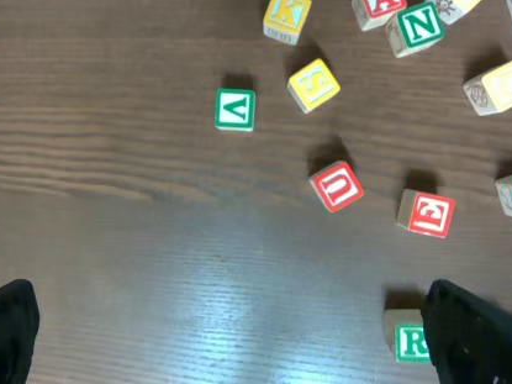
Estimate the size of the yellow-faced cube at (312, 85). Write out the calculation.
Real size ≈ 3.4 cm
Opposite edges: (294, 98), (331, 74)
Size in the image = √((331 − 294)² + (98 − 74)²) = 44 px
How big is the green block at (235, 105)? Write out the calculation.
Real size ≈ 3.2 cm
Opposite edges: (233, 129), (237, 89)
Size in the image = √((237 − 233)² + (129 − 89)²) = 40 px
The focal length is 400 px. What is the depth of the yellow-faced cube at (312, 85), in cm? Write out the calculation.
Depth = focal length × real size ÷ size in the image = 400 × 3.4 ÷ 44 = 30.9 cm
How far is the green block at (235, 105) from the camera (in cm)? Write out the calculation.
Depth = focal length × real size ÷ size in the image = 400 × 3.2 ÷ 40 = 32.0 cm
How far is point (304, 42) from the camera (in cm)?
34.2
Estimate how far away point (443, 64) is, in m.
0.332
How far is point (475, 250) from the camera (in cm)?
33.0
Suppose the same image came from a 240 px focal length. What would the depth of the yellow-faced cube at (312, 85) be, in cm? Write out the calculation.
Depth = focal length × real size ÷ size in the image = 240 × 3.4 ÷ 44 = 18.5 cm
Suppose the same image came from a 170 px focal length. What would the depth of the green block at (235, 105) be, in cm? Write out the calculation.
Depth = focal length × real size ÷ size in the image = 170 × 3.2 ÷ 40 = 13.6 cm
